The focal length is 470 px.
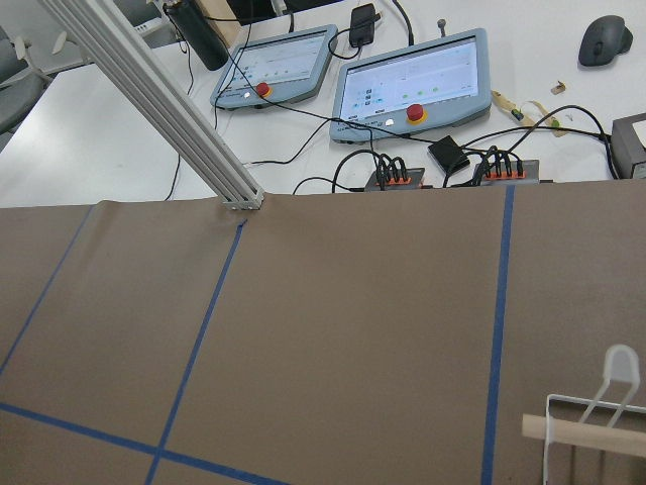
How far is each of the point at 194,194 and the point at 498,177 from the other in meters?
0.627

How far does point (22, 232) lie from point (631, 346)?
1.102 m

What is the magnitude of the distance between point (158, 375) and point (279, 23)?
96.6 cm

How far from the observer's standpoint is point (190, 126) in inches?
23.87

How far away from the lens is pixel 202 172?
688 millimetres

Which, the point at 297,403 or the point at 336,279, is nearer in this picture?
the point at 297,403

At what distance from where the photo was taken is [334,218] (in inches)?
26.81

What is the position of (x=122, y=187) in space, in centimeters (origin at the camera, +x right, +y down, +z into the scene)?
(-49.1, -13.0, 113.7)

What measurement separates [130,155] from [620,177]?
3.511 ft

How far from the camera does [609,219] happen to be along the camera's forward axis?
52.2 cm

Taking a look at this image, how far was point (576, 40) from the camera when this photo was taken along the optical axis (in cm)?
81.1

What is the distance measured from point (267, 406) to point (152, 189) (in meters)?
0.690

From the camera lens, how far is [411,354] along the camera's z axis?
53.1 centimetres

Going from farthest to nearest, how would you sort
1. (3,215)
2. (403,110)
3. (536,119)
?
(3,215) → (403,110) → (536,119)

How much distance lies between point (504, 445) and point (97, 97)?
1.487 metres

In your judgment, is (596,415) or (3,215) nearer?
(596,415)

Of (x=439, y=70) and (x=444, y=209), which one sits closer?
(x=444, y=209)

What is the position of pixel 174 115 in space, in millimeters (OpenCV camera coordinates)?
(-191, -159, 594)

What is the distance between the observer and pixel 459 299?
543 mm

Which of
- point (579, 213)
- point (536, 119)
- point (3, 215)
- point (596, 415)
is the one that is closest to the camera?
point (596, 415)

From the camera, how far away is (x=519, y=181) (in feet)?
2.226

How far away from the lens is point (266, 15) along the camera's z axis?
1566 mm

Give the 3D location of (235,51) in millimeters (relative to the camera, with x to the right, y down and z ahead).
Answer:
(-229, -492, 1210)
